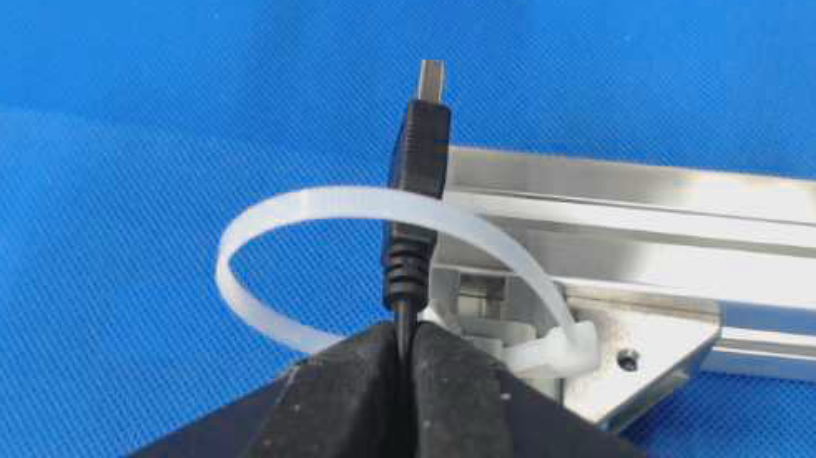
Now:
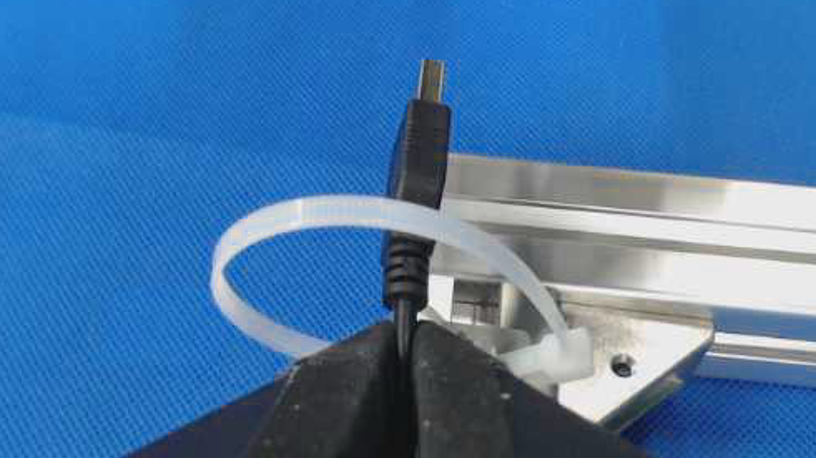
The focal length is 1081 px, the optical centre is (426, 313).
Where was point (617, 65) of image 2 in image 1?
[624, 59]
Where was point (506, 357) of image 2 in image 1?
[510, 352]
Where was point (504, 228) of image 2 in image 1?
[511, 220]
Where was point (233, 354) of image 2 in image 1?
[238, 347]
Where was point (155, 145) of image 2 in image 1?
[160, 137]
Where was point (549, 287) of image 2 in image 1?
[555, 281]
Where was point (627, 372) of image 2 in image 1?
[633, 367]
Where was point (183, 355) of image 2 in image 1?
[188, 348]
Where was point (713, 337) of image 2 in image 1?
[721, 332]
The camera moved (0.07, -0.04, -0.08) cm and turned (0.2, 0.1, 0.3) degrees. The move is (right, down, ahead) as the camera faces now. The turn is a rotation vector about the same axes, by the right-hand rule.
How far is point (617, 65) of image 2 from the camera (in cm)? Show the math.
Match in image 1: (624, 59)
Lens distortion: small
Corrected for the turn = (624, 59) rotated by (-0.2, -0.1, -0.3) degrees = (621, 62)
Disparity in x = 621 - 617 = 4 px, too small to triangulate
Depth ≈ 26.1 cm
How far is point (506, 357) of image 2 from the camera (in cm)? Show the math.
Match in image 1: (510, 352)
Lens distortion: small
Corrected for the turn = (510, 352) rotated by (-0.2, -0.1, -0.3) degrees = (508, 355)
Disparity in x = 508 - 506 = 2 px, too small to triangulate
Depth ≈ 18.3 cm
